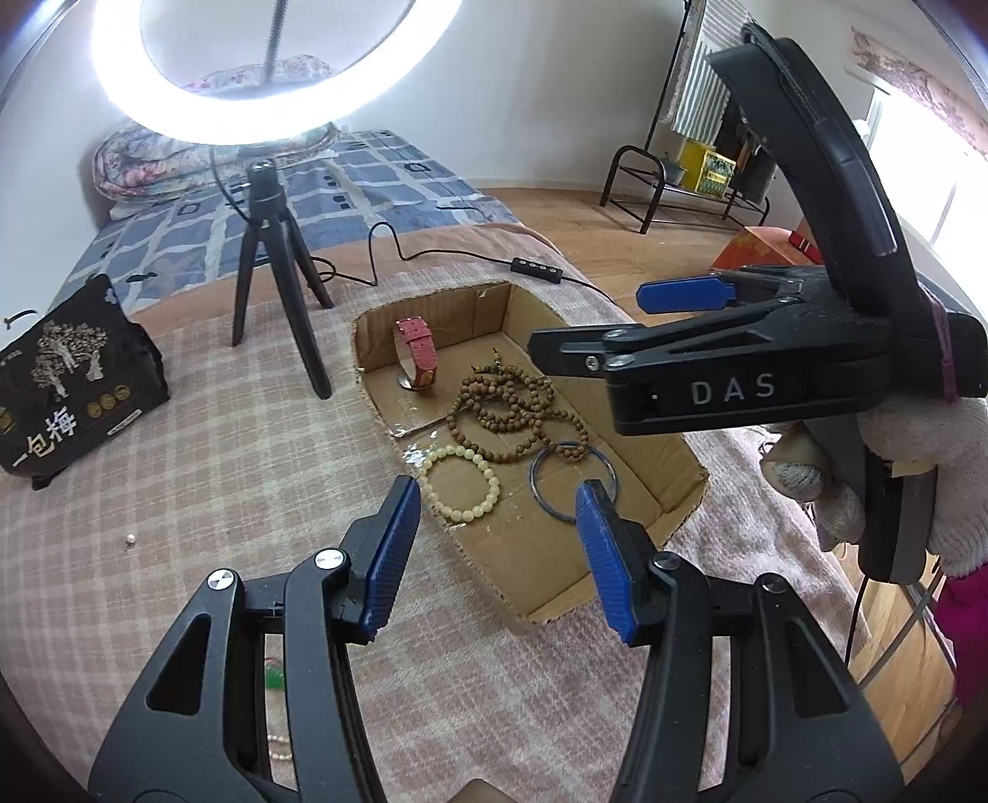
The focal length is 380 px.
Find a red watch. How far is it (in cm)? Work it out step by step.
Location: (413, 338)
Edge pixels: (412, 317), (421, 389)
Apparent size = √((421 - 412)² + (389 - 317)²) = 73 px
True size ≈ 5.9 cm
Depth = focal length × true size / apparent size = 380 × 5.9 / 73 = 30.7 cm
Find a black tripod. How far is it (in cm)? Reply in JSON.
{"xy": [272, 224], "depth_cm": 23.7}
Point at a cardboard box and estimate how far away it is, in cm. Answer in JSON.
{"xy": [530, 556], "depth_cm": 23.7}
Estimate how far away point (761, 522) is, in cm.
28.5
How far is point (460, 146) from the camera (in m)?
1.461
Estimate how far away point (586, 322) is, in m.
0.438
